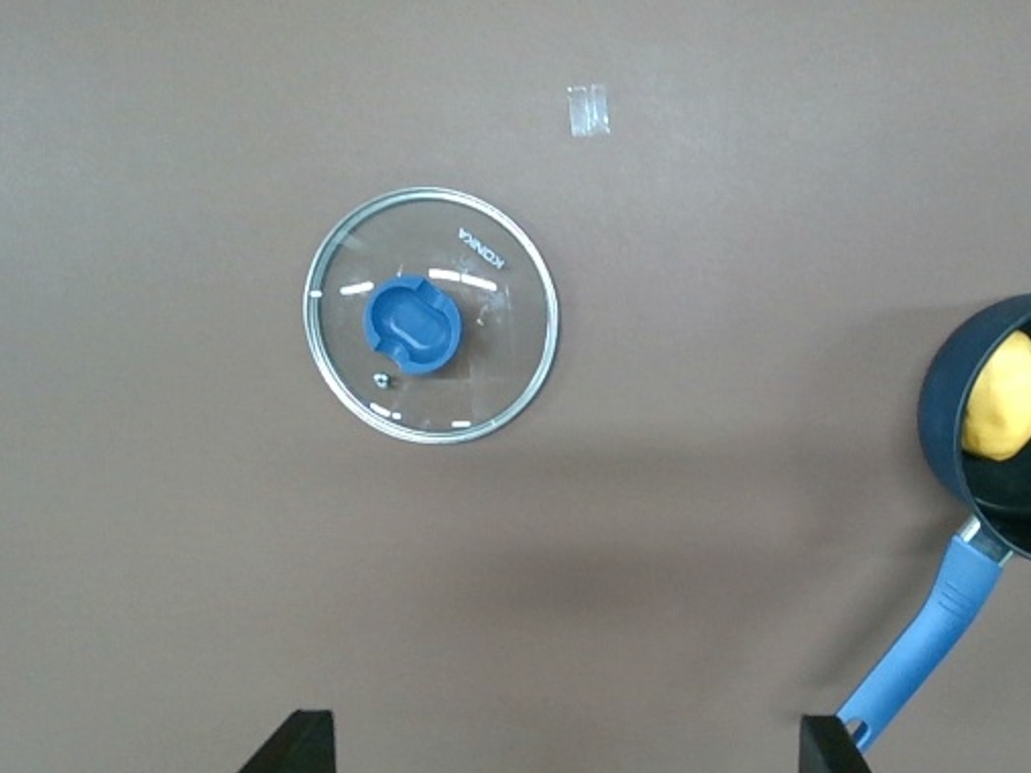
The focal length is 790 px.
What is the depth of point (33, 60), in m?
0.507
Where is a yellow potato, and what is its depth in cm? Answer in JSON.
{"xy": [1005, 407], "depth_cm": 50.2}
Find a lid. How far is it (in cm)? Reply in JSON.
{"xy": [432, 310], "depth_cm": 48.3}
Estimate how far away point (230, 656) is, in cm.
58.4
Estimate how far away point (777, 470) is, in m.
0.551
